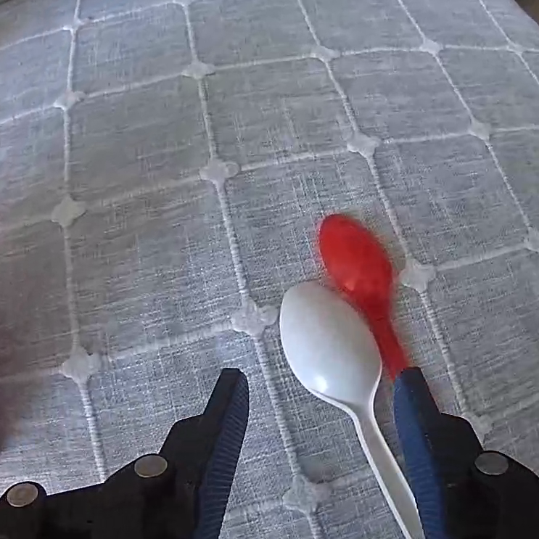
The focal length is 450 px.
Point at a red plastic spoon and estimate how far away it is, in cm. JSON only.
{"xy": [358, 260], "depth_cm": 18.6}
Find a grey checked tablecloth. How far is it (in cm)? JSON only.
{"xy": [207, 103], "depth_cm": 21.3}
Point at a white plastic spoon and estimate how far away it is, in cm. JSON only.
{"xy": [328, 347], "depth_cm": 16.6}
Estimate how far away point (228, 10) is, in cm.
24.3
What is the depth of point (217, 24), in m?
0.237
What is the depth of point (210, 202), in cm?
19.1
